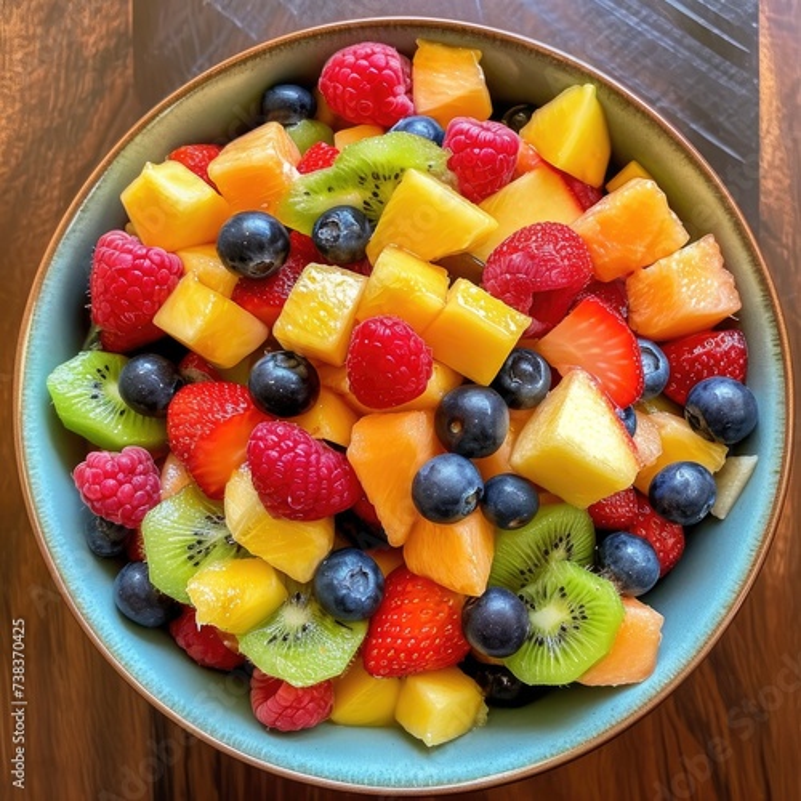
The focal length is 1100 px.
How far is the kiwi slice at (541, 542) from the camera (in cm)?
27.3
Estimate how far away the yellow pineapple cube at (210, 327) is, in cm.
27.8
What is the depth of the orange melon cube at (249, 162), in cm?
28.3
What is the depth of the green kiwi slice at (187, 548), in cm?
27.4
